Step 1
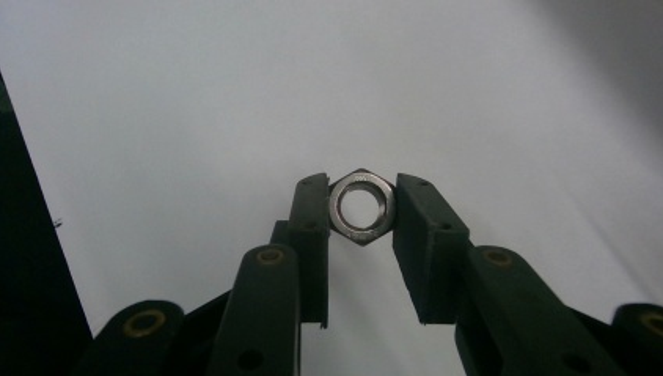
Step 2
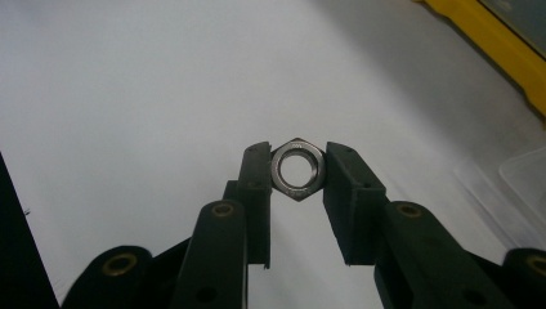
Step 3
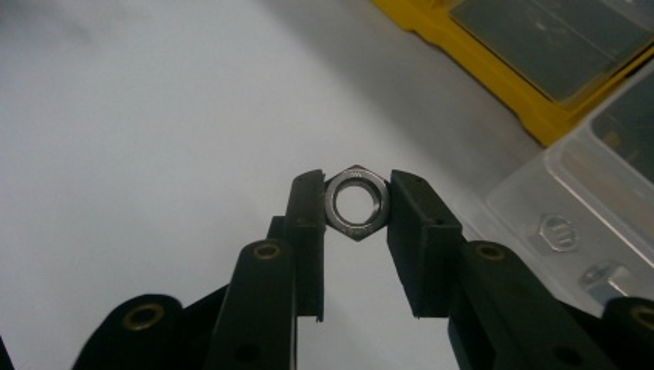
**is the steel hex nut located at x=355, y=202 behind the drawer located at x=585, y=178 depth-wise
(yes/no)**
Yes.

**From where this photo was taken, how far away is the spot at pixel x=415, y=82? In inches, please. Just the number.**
9.8

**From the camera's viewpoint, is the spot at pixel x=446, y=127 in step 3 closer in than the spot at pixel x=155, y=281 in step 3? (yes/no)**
No.

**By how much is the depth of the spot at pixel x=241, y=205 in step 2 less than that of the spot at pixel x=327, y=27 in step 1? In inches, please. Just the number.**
3.6

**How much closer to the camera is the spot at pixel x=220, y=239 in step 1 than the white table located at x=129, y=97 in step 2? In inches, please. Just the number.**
2.0

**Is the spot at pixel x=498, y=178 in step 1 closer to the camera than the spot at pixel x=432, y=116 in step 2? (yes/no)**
Yes.

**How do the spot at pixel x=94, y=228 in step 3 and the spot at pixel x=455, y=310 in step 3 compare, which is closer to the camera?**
spot at pixel x=455, y=310 in step 3

